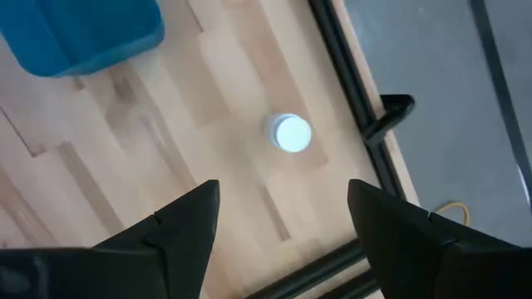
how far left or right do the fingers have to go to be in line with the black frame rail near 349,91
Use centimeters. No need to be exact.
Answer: 9 cm to the right
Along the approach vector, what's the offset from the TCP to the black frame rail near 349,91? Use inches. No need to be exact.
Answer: 9 in
